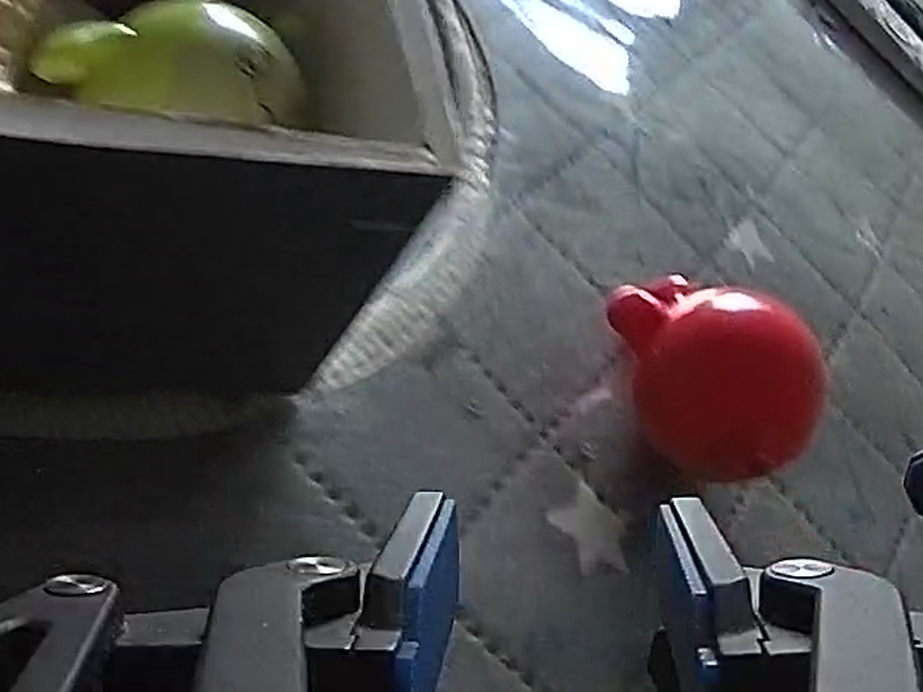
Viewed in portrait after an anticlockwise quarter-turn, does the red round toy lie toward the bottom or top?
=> top
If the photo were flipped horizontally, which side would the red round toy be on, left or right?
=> left
